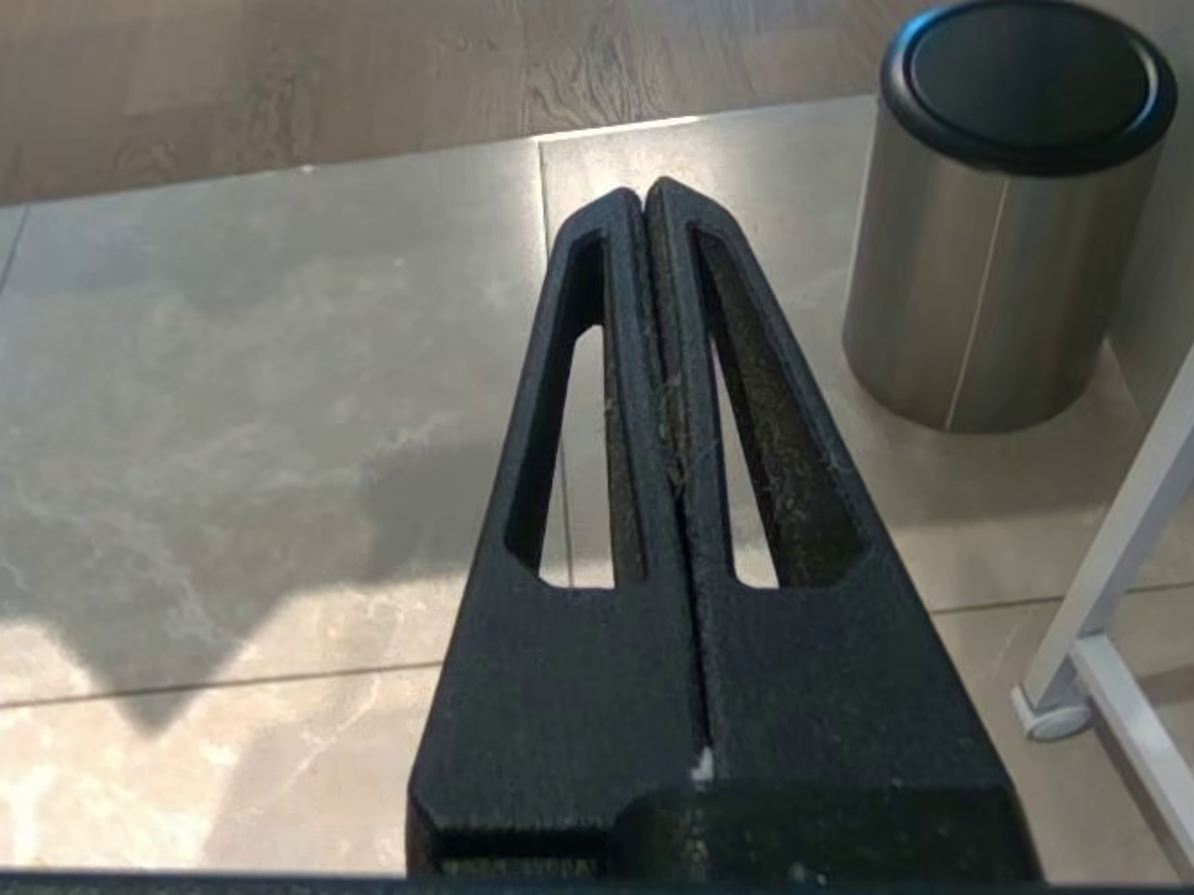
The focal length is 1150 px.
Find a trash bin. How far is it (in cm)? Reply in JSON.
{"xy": [1028, 90], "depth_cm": 82.9}
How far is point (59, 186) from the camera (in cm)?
129.7
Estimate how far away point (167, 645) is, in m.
0.930
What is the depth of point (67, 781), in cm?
86.8
